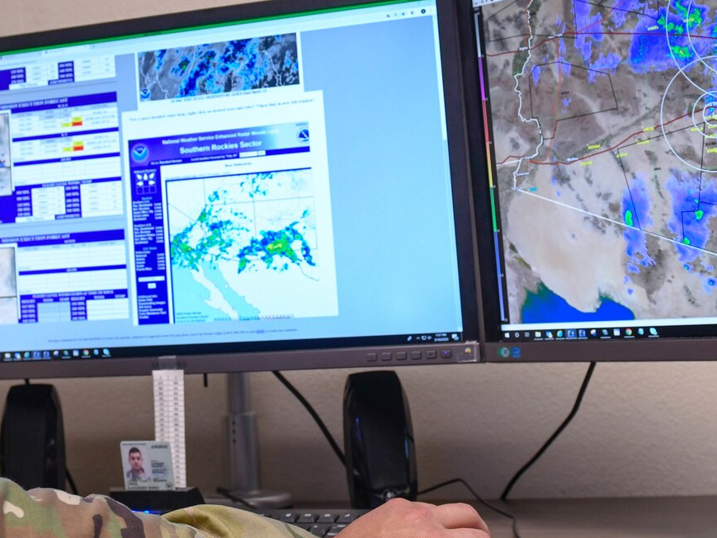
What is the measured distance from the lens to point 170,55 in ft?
4.02

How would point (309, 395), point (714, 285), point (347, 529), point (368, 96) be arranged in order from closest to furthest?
point (347, 529), point (714, 285), point (368, 96), point (309, 395)

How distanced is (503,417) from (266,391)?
0.99ft

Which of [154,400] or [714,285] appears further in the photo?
[154,400]

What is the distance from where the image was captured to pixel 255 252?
1.20m

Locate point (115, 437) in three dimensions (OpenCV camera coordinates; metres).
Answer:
(-0.33, 0.23, 1.50)

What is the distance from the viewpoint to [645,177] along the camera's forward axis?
1.03m

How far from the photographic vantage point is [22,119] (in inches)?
49.8

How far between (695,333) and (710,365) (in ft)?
1.18

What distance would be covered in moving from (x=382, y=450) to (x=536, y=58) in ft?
1.45

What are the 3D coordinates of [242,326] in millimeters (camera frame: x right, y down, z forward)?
(-126, 62, 1206)

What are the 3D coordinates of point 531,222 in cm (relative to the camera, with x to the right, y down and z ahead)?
(17, -5, 111)

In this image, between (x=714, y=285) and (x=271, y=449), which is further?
(x=271, y=449)

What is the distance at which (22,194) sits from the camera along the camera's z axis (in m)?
1.26

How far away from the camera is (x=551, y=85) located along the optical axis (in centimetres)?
109

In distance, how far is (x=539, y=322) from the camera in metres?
1.11

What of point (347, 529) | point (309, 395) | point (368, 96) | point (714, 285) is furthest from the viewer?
point (309, 395)

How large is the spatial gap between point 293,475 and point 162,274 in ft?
1.20

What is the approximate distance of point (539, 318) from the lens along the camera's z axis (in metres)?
1.11

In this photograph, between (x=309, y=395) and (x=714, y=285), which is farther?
(x=309, y=395)

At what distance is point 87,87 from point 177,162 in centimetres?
14

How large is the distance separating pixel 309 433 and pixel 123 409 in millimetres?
263

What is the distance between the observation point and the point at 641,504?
1243 mm
